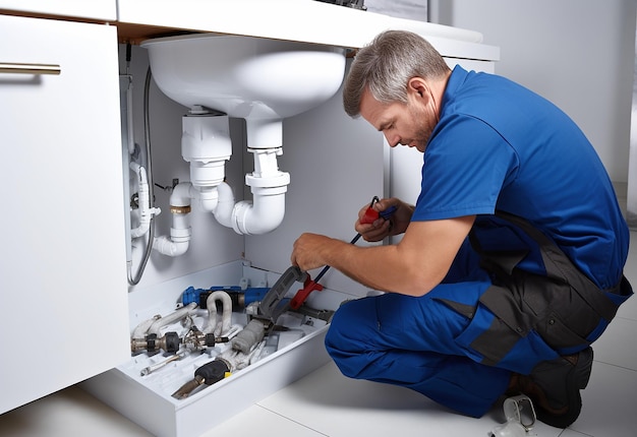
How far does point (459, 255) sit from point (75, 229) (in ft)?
2.86

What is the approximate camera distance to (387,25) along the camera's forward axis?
1.44 metres

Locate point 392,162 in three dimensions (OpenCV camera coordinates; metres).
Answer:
(0.19, -0.14, 1.54)

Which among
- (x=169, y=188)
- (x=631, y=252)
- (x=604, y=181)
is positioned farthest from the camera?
(x=631, y=252)

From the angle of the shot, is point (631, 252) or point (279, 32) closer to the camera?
point (279, 32)

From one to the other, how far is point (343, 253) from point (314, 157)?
22.9 inches

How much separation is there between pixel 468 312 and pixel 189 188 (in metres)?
0.81

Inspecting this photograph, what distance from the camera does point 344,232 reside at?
165cm

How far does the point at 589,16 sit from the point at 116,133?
254 centimetres

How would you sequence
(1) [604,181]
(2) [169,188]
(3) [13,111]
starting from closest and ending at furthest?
(3) [13,111], (1) [604,181], (2) [169,188]

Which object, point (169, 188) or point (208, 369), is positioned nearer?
point (208, 369)

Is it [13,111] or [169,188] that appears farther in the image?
[169,188]

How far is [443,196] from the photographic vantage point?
979 mm

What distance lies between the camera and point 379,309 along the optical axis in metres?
1.26

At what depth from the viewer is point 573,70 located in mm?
2861

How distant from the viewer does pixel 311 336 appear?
1.42 metres

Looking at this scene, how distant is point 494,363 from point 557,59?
7.15ft

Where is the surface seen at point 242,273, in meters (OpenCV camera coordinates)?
(-0.24, 0.18, 1.95)

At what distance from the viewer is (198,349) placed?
4.81 feet

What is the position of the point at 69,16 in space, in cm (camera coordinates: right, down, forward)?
(-35, -28, 84)

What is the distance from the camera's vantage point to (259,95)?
1253 mm

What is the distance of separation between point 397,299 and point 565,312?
0.32m

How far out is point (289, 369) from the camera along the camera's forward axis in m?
1.39
